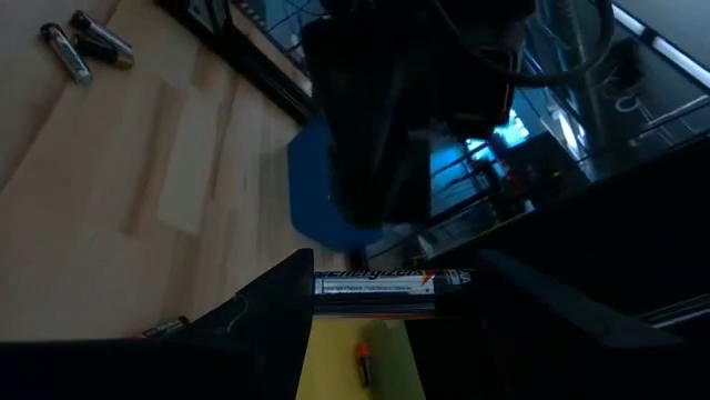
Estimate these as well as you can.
Under 320 mm from the camera, pixel <285, 250>?
Nope.
I'd like to know which is nearer the camera: pixel <13, 330> or pixel <341, 71>. Answer in a sentence.
Of pixel <13, 330> and pixel <341, 71>, nearest the camera position is pixel <341, 71>.
Pixel <85, 119> further away than pixel <466, 192>?
Nope.
What distance separates pixel <166, 141> from the camera? (in millimetres) Answer in a sentence.
Pixel <166, 141> is at a depth of 353 mm.
What is the depth value of pixel <421, 292>? (in millimetres) Answer in a sentence.
The range from the camera to pixel <421, 292> is 98 mm.
